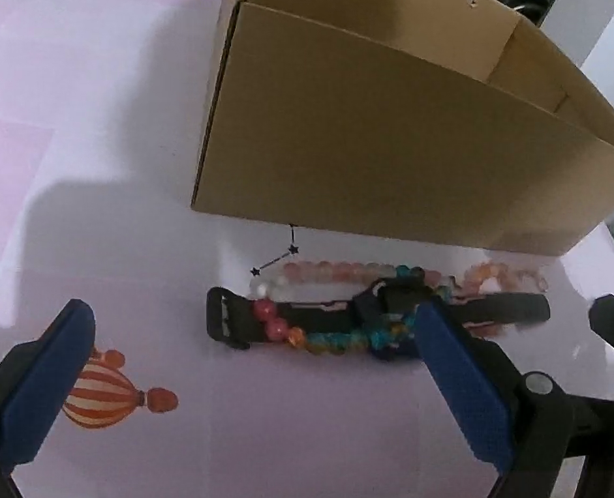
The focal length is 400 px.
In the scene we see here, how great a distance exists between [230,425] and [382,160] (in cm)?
13.3

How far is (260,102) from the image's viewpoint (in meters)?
0.146

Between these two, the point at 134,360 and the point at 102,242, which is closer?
the point at 134,360

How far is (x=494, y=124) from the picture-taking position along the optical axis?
0.162 m

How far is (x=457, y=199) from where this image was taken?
20.8 cm

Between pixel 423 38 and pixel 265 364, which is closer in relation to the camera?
pixel 265 364

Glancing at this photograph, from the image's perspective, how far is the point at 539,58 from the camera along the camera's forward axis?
1.015ft

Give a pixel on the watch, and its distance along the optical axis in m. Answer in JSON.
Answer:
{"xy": [384, 309], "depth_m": 0.187}

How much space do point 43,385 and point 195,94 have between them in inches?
8.94

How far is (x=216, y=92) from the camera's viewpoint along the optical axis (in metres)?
0.141

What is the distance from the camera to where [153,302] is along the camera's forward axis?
16.6 centimetres

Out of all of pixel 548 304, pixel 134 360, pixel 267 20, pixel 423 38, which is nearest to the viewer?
pixel 267 20

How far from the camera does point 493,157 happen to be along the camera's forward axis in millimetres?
180

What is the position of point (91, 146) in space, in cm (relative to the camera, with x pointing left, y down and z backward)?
(12.2, -5.6, -19.7)

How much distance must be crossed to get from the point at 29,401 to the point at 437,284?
210mm

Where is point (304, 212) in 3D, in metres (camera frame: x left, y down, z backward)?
(0.001, -0.019, -0.205)

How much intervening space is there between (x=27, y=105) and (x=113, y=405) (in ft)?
0.626

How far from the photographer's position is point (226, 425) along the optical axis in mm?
150

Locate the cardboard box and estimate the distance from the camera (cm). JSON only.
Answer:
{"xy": [384, 163], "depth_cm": 17.9}
